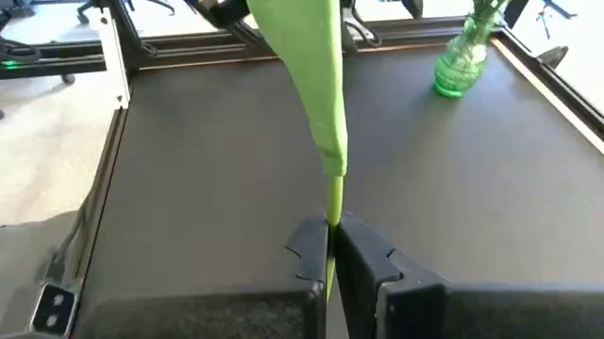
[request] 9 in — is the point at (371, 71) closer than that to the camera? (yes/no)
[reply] No
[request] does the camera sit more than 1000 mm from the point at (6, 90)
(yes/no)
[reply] Yes
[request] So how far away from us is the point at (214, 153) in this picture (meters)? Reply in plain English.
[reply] From the lens, the point at (214, 153) is about 0.445 m away.
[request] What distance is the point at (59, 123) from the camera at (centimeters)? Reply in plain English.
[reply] The point at (59, 123) appears at a camera distance of 161.1 cm.
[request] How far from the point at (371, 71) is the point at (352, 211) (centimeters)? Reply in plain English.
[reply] The 3D distance between the point at (352, 211) and the point at (371, 71) comes to 30.6 cm.
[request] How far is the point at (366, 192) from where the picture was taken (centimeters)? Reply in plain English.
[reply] From the lens, the point at (366, 192) is about 40.9 cm away.
